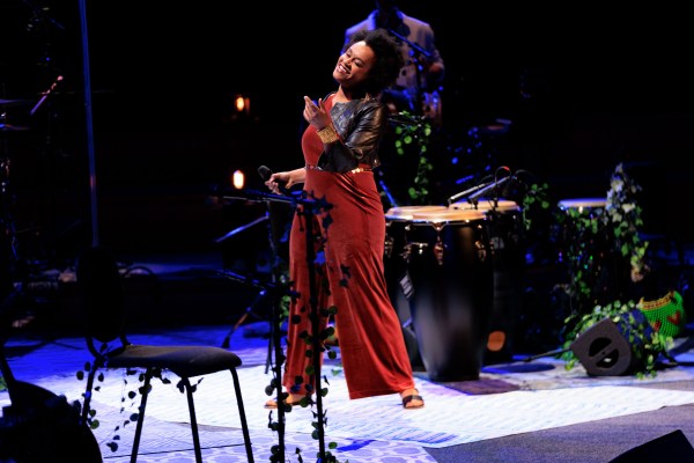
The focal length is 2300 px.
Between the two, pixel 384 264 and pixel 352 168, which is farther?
pixel 384 264

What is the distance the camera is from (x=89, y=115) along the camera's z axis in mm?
11648

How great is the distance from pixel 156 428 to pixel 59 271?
7.07m

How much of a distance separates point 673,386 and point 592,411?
1114 mm

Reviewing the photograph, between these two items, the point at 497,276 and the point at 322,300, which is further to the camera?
the point at 497,276

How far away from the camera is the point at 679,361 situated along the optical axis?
12.5m

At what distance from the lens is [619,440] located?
9.24m

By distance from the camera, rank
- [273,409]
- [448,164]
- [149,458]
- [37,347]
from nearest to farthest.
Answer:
[149,458]
[273,409]
[37,347]
[448,164]

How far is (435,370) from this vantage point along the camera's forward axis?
11.7 metres

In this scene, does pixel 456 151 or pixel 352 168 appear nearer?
pixel 352 168

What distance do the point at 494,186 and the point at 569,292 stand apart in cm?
124

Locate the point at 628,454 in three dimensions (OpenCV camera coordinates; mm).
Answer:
(781, 617, 6379)

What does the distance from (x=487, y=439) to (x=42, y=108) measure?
6382 millimetres

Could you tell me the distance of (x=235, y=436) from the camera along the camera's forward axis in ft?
31.3

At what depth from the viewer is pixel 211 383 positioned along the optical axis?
1187 cm

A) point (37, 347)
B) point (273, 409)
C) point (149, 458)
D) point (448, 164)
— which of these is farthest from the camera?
point (448, 164)

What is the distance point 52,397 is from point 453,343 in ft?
17.6

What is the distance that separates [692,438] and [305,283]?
1792mm

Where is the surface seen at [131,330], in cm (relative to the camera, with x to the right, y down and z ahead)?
(-145, 67, 1550)

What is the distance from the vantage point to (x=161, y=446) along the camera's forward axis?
30.3 feet

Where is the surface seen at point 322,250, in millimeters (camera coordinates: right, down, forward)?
(-115, 89, 10680)

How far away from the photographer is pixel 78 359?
13.3 m

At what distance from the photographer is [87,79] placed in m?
11.6
